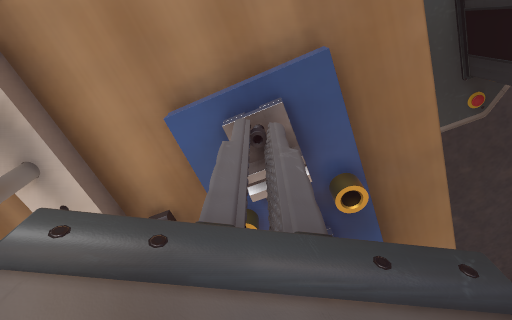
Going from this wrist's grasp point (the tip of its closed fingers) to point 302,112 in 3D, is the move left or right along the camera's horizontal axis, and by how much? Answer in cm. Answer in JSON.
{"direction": "right", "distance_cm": 3.6}

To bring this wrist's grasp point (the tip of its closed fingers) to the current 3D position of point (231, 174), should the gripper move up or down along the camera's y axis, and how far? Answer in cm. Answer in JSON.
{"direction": "down", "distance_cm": 2.4}

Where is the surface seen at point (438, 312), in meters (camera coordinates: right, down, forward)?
(0.040, 0.034, 0.062)

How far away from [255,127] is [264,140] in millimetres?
18

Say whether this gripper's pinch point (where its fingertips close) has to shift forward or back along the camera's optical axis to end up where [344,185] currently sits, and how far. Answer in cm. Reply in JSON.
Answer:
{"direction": "forward", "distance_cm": 2.8}

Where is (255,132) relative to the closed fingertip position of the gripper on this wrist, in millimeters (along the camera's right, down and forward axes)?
(-2, -2, -10)

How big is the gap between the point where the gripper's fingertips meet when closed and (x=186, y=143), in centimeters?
6.8

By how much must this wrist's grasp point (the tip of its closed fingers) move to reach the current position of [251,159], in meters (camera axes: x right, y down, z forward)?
(-0.005, 0.017, 0.022)

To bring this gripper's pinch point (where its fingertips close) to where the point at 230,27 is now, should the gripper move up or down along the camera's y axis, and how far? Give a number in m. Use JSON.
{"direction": "up", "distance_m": 0.085}

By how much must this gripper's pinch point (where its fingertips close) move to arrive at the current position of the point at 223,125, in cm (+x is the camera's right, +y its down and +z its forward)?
(-2.6, -0.9, 0.9)

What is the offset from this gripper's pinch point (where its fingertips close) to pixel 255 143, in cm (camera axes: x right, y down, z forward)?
(-0.2, 0.6, -0.6)

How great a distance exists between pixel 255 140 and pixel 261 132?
10 millimetres

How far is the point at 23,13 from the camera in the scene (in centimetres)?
21.3

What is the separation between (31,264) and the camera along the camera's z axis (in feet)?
0.20

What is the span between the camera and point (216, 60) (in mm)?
229

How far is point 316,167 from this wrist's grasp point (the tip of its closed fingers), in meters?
0.07

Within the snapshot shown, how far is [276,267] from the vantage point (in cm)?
6.8

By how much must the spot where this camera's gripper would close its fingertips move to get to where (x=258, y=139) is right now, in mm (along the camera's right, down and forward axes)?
(1, 3, -2)

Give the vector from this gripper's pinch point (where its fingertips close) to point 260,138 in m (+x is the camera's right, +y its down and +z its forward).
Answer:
(0.002, 0.002, -0.003)
